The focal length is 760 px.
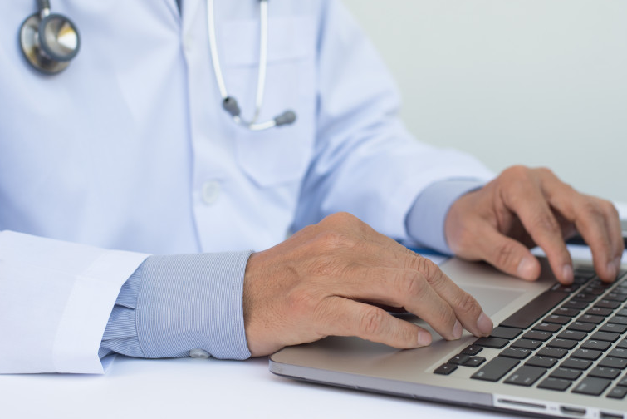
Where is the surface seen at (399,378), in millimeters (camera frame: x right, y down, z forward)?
(62, 121, 551)

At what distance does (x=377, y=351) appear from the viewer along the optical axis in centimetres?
61

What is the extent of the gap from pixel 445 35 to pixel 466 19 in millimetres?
70

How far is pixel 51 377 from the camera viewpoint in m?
0.65

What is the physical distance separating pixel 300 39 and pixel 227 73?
0.18 meters

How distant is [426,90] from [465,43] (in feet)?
0.55

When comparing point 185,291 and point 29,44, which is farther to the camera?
point 29,44

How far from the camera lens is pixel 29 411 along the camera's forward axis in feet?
1.88

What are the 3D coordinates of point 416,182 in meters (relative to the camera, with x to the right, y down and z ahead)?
(0.15, -0.04, 1.14)

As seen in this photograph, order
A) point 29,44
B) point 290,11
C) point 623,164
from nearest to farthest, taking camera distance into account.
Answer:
point 29,44 → point 290,11 → point 623,164

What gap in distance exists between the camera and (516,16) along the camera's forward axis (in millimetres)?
1954

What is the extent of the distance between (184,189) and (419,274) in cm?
51

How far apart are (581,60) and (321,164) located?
0.94m

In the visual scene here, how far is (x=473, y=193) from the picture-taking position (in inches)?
39.6

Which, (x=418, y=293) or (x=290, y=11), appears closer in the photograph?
(x=418, y=293)

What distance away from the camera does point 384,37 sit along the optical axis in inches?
83.6

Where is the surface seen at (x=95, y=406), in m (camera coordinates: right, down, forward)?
(-0.16, 0.15, 0.58)

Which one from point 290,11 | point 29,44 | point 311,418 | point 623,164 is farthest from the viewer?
point 623,164

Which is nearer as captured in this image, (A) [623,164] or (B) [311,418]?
(B) [311,418]

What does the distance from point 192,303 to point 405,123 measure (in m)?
1.58

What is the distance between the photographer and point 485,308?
72 centimetres

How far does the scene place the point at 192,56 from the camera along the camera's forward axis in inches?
40.7

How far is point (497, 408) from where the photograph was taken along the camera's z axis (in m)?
0.52
